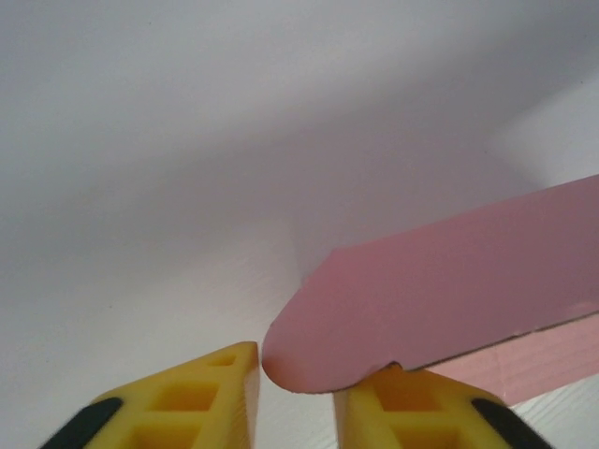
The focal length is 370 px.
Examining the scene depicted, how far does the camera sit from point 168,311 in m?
0.19

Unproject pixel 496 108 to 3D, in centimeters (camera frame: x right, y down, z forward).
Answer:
(12.0, -7.0, 21.9)

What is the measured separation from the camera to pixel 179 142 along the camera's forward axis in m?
0.20

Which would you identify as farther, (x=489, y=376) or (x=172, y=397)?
(x=489, y=376)

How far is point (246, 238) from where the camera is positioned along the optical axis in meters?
0.20

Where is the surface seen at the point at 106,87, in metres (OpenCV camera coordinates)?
(-0.106, -0.076, 0.203)

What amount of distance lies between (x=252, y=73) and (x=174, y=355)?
6.33 inches

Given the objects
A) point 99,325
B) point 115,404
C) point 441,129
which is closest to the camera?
point 115,404

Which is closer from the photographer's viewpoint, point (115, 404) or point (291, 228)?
point (115, 404)

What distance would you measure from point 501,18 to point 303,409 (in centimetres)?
25.9

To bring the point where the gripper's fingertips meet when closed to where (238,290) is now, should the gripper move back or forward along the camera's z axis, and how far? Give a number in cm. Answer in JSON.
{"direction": "forward", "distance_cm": 10.2}

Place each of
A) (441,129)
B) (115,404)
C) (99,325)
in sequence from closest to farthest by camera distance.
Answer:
1. (115,404)
2. (99,325)
3. (441,129)

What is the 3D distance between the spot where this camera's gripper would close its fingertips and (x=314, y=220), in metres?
0.12

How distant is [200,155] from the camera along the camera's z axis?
0.664 feet

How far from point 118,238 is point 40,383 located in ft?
0.27

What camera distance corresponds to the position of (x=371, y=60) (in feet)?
0.71

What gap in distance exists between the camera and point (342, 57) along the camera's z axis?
216mm

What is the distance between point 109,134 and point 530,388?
26.9 cm

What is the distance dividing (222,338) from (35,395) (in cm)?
9.6

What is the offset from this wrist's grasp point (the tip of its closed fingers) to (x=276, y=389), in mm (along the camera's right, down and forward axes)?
(-12, 52, 98)

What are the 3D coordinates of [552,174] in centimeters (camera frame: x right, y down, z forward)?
(15.3, -3.0, 21.6)

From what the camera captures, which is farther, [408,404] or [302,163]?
[302,163]

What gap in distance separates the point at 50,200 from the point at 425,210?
205mm

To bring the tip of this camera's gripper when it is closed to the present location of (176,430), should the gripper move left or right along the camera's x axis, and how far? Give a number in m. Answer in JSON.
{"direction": "left", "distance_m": 0.021}

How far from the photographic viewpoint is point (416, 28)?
8.72 inches

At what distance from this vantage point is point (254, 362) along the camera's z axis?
0.08 meters

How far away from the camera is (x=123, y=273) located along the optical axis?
0.19m
